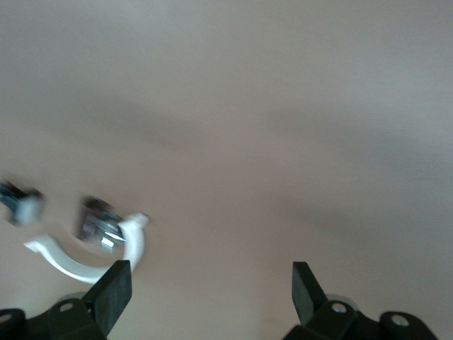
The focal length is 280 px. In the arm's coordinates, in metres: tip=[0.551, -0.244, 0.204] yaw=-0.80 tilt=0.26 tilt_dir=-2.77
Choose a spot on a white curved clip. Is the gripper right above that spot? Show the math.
White curved clip: at (44, 244)
Spot straight below the gripper: (237, 168)
Gap right in the picture ≈ -0.302 m
Gap up in the picture ≈ -0.128 m
Picture right, in the arm's axes = (cos(yaw), sin(yaw)) = (cos(-0.80), sin(-0.80)) = (0.697, -0.717)
Picture up, in the arm's axes = (-sin(yaw), cos(yaw)) = (0.717, 0.697)
Move = gap right × picture right + gap up × picture up = -0.302 × (0.697, -0.717) + (-0.128) × (0.717, 0.697) = (-0.302, 0.127) m
Target = tip + move = (0.551, -0.244) + (-0.302, 0.127) = (0.249, -0.117) m
Length of the move = √((-0.302)² + 0.127²) = 0.328 m
Lined up (within 0.02 m)? 0.328 ≥ 0.02, so no
